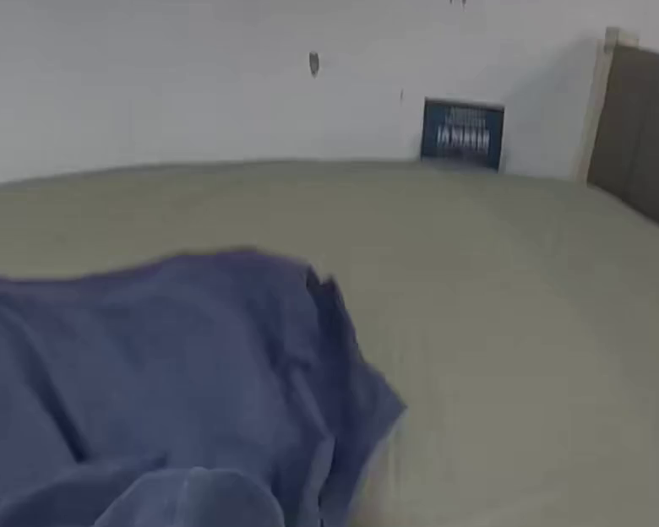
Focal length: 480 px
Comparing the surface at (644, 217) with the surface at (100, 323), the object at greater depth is the surface at (644, 217).
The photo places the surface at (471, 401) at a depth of 35cm.
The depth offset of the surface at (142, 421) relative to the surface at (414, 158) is -71cm.
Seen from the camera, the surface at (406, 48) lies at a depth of 89cm.
